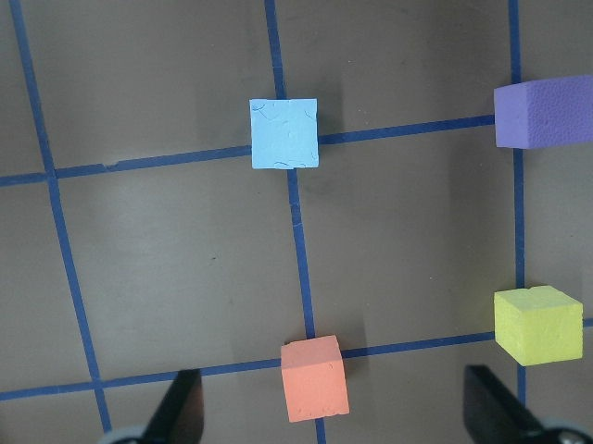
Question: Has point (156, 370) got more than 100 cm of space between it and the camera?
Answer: no

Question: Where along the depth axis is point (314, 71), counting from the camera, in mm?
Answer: 427 mm

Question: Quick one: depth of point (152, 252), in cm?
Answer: 45.7 cm

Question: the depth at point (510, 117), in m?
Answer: 0.407 m

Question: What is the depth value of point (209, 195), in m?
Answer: 0.448 m

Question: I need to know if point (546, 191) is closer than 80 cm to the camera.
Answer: yes

